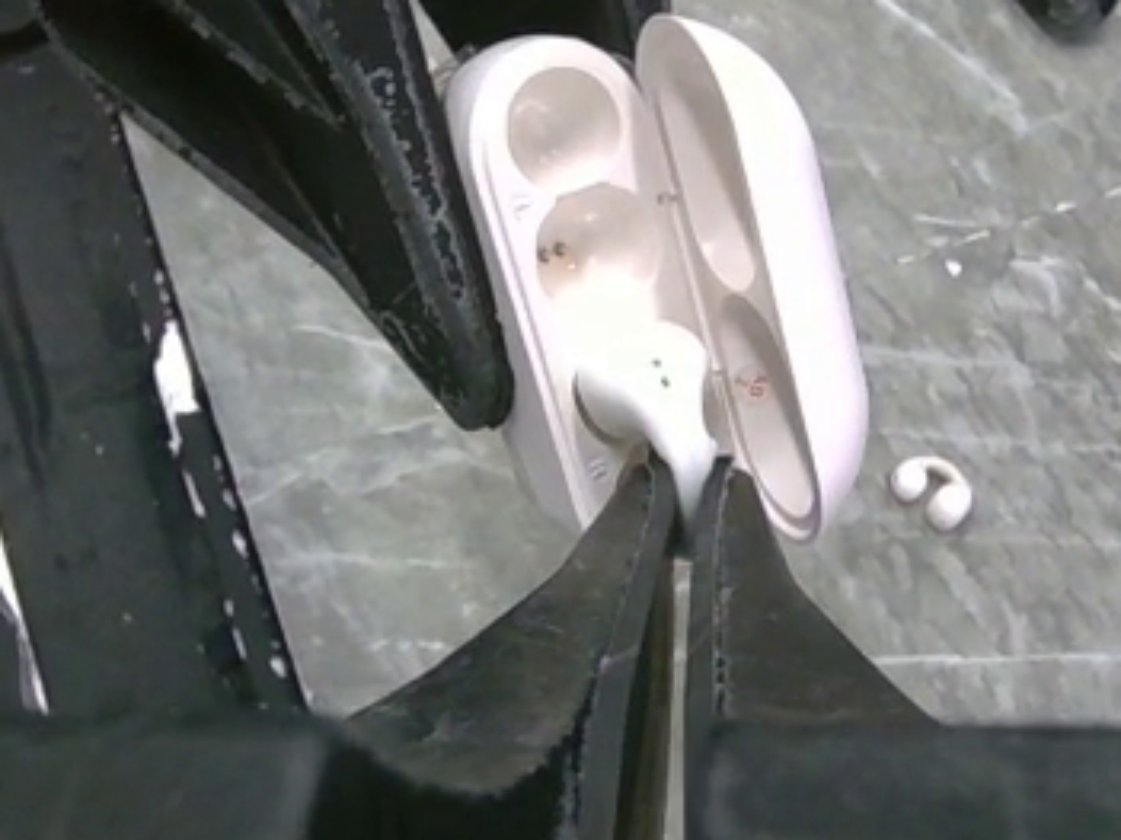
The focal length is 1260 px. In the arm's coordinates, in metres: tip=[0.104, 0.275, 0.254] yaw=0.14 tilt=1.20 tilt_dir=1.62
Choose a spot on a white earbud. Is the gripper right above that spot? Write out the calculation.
White earbud: at (640, 388)
Going straight down, the gripper lands at: (529, 652)
Gap right in the image ≈ -0.008 m, after correcting for the viewing angle (in raw pixels, the point is right of the landing spot)
Gap up in the image ≈ 0.011 m
Image right, in the arm's axes = (cos(yaw), sin(yaw)) = (cos(0.14), sin(0.14)) = (0.990, 0.140)
Image up, in the arm's axes = (-sin(yaw), cos(yaw)) = (-0.140, 0.990)
Move = gap right * image right + gap up * image up = -0.008 * (0.990, 0.140) + 0.011 * (-0.140, 0.990) = (-0.009, 0.010) m
New position = tip + move = (0.104, 0.275) + (-0.009, 0.010) = (0.095, 0.285) m
Length of the move = sqrt((-0.009)^2 + 0.010^2) = 0.013 m
Lined up (within 0.02 m)? 0.013 < 0.02, so yes
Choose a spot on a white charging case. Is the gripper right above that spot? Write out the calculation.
White charging case: at (649, 190)
Going straight down, the gripper lands at: (529, 652)
Gap right in the image ≈ -0.007 m, after correcting for the viewing angle (in raw pixels, the point is right of the landing spot)
Gap up in the image ≈ 0.035 m
Image right, in the arm's axes = (cos(yaw), sin(yaw)) = (cos(0.14), sin(0.14)) = (0.990, 0.140)
Image up, in the arm's axes = (-sin(yaw), cos(yaw)) = (-0.140, 0.990)
Move = gap right * image right + gap up * image up = -0.007 * (0.990, 0.140) + 0.035 * (-0.140, 0.990) = (-0.012, 0.034) m
New position = tip + move = (0.104, 0.275) + (-0.012, 0.034) = (0.092, 0.309) m
Length of the move = sqrt((-0.012)^2 + 0.034^2) = 0.036 m
Lined up (within 0.02 m)? 0.036 >= 0.02, so no
